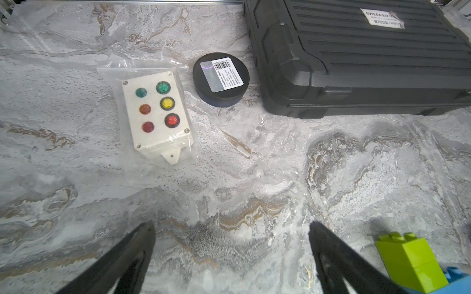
Please give the horizontal and the vertical move that line up the jaws with the lime green brick at pixel (424, 278).
18.3 centimetres to the right, 9.4 centimetres down
how far should the hand go to the side and up or down to be in front of the black puck
1.5 centimetres to the left, 5.5 centimetres up
Given the gripper's current pointing direction, how far ahead of the fingertips is the lime green brick at pixel (424, 278)?
2.2 centimetres
Tell me how much farther the gripper must advance to line up with the black puck.
18.5 centimetres
